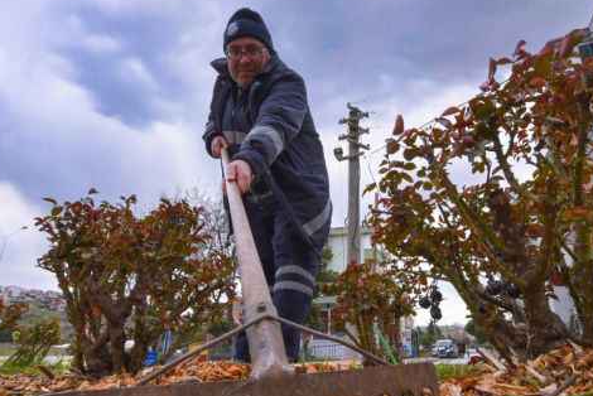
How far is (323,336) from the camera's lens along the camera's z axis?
1.35 metres

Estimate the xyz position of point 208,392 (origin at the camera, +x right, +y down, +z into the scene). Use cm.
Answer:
(-22, 49, 102)

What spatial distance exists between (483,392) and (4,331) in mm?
6788

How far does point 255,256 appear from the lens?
5.81ft

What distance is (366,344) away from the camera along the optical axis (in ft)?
13.0

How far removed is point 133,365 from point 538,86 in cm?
356

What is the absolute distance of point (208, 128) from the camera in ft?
11.4

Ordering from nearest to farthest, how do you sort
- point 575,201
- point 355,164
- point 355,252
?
point 575,201, point 355,252, point 355,164

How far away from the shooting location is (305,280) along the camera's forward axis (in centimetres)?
257

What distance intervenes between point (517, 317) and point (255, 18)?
256 cm

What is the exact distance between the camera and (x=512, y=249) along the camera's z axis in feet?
6.59

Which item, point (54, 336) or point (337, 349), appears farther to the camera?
point (337, 349)

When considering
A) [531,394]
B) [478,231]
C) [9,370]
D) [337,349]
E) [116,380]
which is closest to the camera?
[531,394]

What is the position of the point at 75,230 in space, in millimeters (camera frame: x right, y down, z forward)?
(-1882, 287, 3648)

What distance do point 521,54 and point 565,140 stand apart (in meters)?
0.41

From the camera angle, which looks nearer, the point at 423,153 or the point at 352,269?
the point at 423,153

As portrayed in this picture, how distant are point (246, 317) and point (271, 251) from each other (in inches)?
59.4

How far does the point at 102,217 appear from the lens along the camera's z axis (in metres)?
3.79

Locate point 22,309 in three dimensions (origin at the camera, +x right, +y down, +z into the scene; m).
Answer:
(-4.04, 1.67, 6.28)

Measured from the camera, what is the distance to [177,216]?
4.04 metres

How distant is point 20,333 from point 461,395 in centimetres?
764

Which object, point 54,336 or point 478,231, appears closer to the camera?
point 478,231

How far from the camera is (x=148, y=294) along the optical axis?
12.3ft
